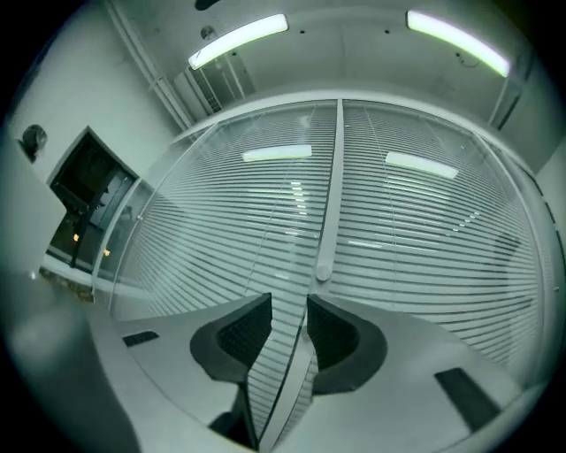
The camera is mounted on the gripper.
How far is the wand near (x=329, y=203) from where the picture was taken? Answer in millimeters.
Maybe 347 millimeters.
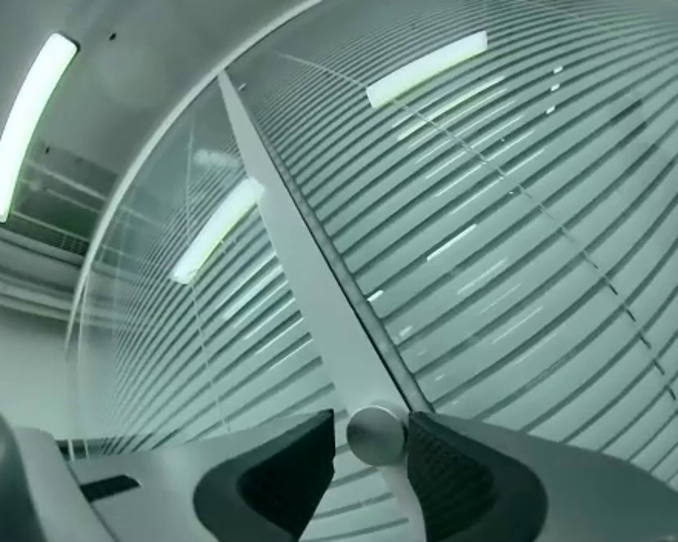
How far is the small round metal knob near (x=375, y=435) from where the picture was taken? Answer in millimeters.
Maybe 102 millimeters.
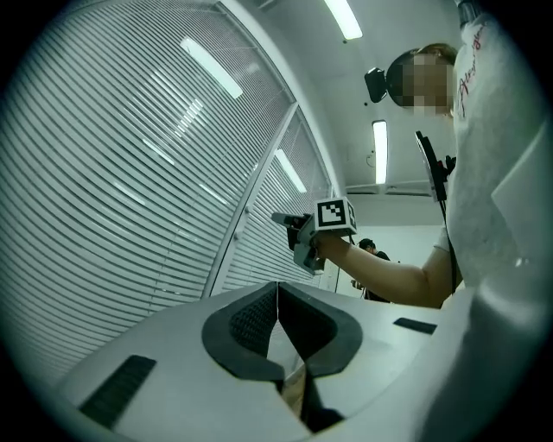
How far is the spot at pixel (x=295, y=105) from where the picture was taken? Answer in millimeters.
Maybe 869 millimeters.
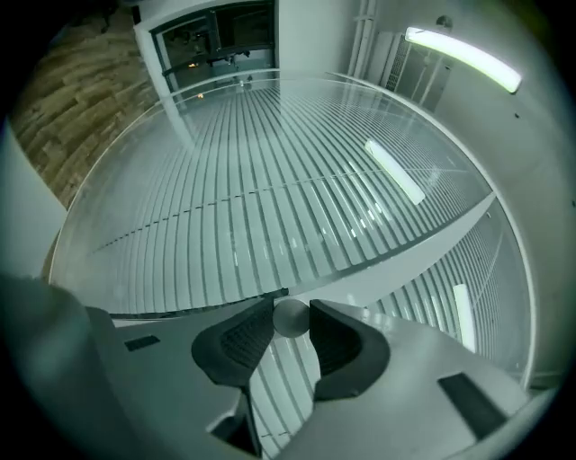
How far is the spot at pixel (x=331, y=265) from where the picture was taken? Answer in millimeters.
Maybe 168 millimeters.
